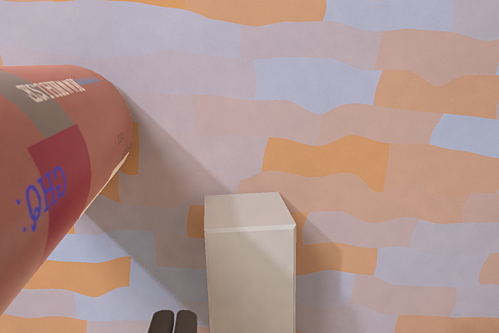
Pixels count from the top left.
- the can lateral displacement from the fingertips: left 2.4 centimeters
- vertical gripper jog to the can in wrist frame: up 4.5 centimeters
- gripper nearer the block vs point [436, 84]: the block
- lateral move to align with point [348, 271]: right 7.6 centimeters
- gripper advance to level with point [348, 271]: 8.7 centimeters
- end effector lateral offset to point [489, 229]: right 14.3 centimeters
